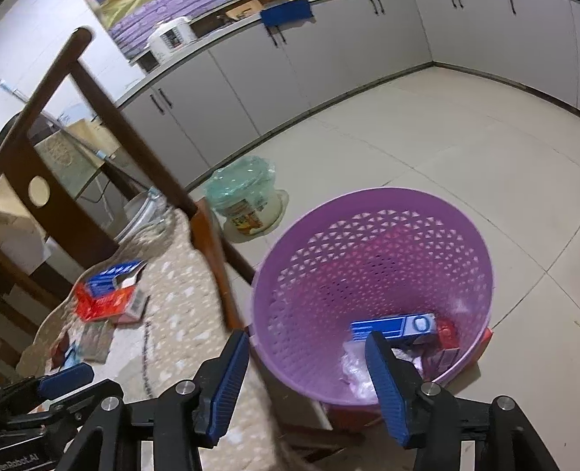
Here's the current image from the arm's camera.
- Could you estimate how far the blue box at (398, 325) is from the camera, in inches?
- The distance from the camera to the blue box at (398, 325) is 12.9 in.
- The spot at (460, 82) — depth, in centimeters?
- The spot at (460, 82) sits 128.4 cm from the camera.
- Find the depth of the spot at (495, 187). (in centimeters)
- From the viewpoint of this photo, the spot at (495, 187) is 68.8 cm away.
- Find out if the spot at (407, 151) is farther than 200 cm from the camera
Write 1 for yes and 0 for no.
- 0
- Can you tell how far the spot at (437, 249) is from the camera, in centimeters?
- From where the picture was taken, the spot at (437, 249) is about 26.3 cm away.
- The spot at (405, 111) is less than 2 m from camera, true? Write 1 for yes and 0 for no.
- 1
